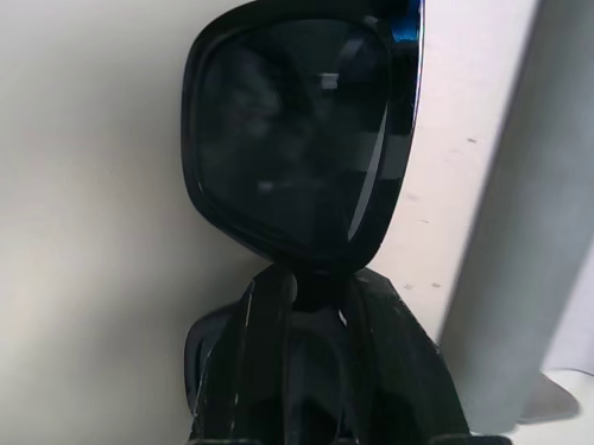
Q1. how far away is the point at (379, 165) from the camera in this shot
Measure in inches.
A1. 4.1 inches.

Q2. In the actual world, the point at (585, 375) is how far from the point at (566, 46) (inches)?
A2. 5.5 inches.

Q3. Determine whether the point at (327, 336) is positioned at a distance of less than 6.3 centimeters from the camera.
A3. No.

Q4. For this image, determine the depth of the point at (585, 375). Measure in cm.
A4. 19.6 centimeters.

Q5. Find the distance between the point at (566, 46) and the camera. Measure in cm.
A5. 12.1 centimeters.

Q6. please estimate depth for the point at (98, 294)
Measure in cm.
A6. 11.6 centimeters.

